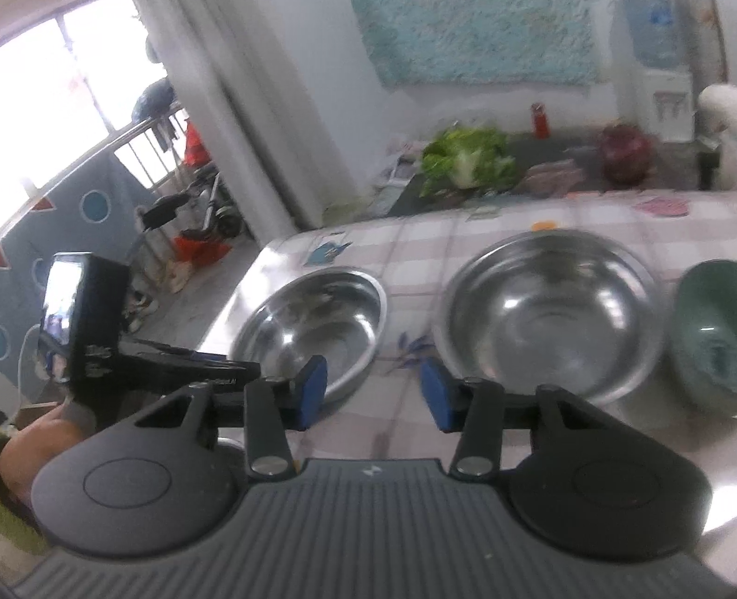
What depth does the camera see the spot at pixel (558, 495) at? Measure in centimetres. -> About 4.5 cm.
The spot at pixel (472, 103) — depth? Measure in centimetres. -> Depth: 166.8 cm.
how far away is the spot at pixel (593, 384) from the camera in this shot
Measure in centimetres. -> 20.0 cm from the camera.
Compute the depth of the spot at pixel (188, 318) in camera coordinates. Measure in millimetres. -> About 1646 mm.
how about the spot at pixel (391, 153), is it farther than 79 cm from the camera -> Yep
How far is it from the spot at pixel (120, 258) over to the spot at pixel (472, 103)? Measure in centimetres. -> It's about 238.8 cm.
